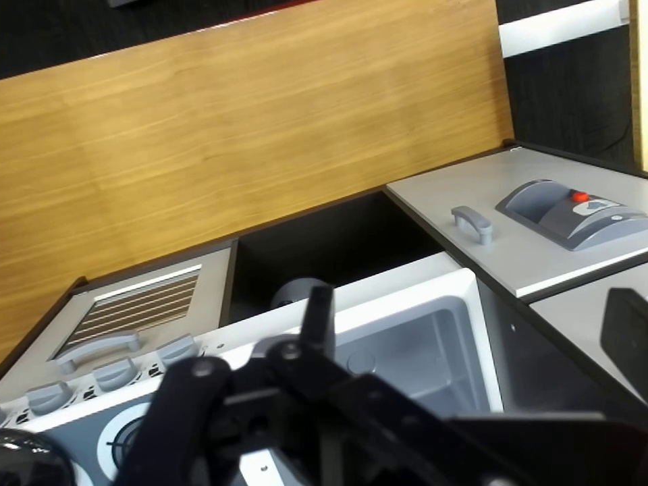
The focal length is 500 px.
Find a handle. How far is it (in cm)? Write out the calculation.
Pixel: (119, 339)
Endpoints: (57, 364), (138, 337)
Apparent size = √((138 - 57)² + (364 - 337)²) = 85 px
Actual size ≈ 9.8 cm
Depth = focal length · actual size / apparent size = 500 · 9.8 / 85 = 57.6 cm
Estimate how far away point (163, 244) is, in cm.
98.1
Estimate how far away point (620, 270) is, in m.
0.483
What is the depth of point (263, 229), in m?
0.963
